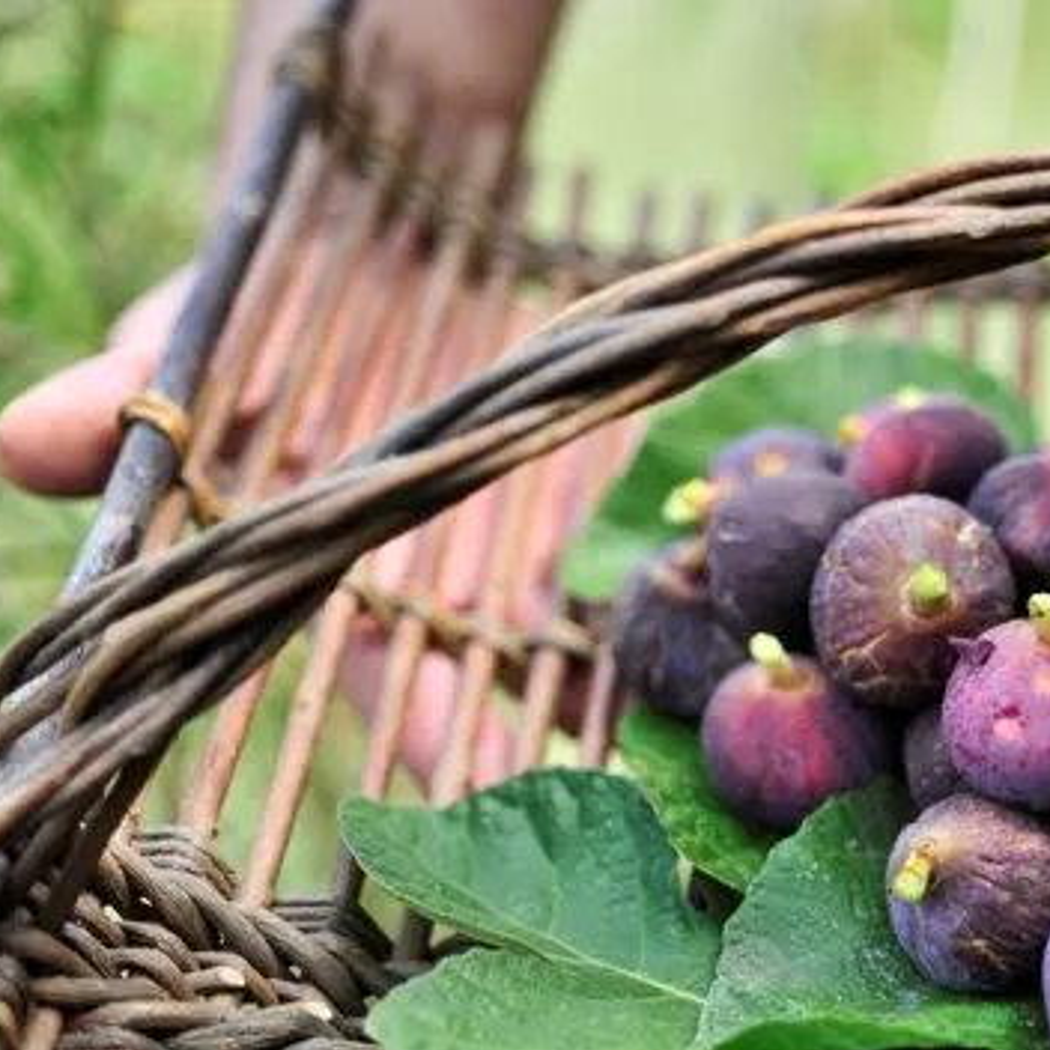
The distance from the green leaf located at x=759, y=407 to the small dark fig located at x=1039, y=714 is 22 cm.
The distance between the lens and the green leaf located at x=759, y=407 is 72 cm.
